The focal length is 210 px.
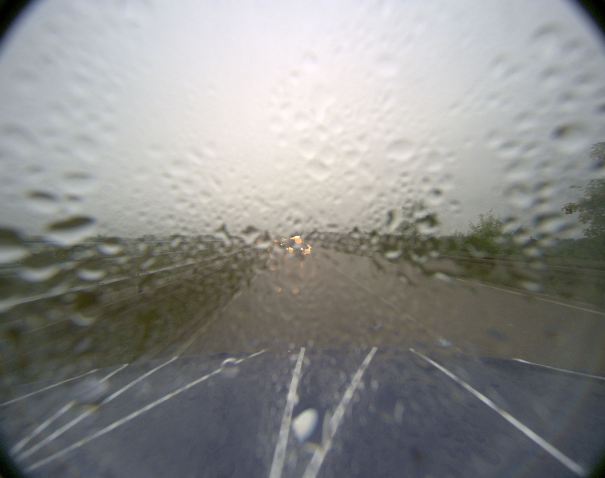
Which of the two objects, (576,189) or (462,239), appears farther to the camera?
(462,239)

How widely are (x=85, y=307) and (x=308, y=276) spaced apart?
294 inches

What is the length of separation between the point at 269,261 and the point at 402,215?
44.8 feet

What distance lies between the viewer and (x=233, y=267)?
8.50m

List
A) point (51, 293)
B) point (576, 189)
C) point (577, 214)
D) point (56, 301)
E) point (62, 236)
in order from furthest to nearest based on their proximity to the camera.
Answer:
point (62, 236) > point (576, 189) > point (577, 214) > point (51, 293) > point (56, 301)

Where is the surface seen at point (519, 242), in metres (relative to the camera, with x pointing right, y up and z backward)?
(12.84, -0.05, -12.63)

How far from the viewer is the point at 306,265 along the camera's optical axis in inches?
516

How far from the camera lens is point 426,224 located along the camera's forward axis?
63.2ft

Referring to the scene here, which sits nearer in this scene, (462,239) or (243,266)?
(243,266)

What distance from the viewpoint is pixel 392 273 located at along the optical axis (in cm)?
976

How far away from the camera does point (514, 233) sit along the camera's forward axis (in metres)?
12.6

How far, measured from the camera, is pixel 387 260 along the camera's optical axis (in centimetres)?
1443

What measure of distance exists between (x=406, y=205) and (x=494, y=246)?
30.2 feet

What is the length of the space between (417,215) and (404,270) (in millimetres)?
10872

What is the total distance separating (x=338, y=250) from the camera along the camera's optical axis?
26980 mm

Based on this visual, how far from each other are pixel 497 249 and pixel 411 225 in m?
8.60

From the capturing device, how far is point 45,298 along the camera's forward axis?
525 centimetres

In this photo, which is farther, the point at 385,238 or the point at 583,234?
the point at 385,238

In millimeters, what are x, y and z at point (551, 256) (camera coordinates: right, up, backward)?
(10555, -644, -9062)

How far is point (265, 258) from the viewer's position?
638 inches

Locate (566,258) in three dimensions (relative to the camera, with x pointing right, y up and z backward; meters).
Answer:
(10.03, -0.67, -8.11)

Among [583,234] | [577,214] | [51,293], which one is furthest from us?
[583,234]

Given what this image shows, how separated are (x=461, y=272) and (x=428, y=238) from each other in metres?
12.0
